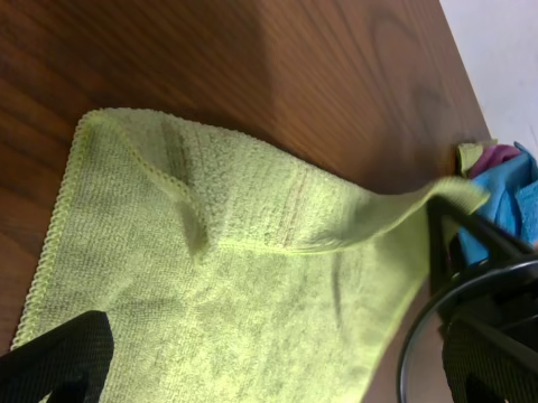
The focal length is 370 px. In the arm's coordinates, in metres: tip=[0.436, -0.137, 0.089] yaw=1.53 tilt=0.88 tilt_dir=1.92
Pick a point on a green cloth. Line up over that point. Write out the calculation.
Green cloth: at (247, 263)
Where the gripper would land: (103, 253)
Error right in the image ≈ 0.085 m
Error up in the image ≈ -0.025 m
Image right, in the arm's axes = (cos(yaw), sin(yaw)) = (cos(1.53), sin(1.53)) = (0.041, 0.999)
Image up, in the arm's axes = (-sin(yaw), cos(yaw)) = (-0.999, 0.041)
Move = error right * image right + error up * image up = 0.085 * (0.041, 0.999) + (-0.025) * (-0.999, 0.041) = (0.028, 0.084) m
New position = tip + move = (0.436, -0.137) + (0.028, 0.084) = (0.464, -0.053) m
Distance to move = sqrt(0.028^2 + 0.084^2) = 0.089 m
Lined up to begin with (within 0.02 m)? 0.089 >= 0.02, so no
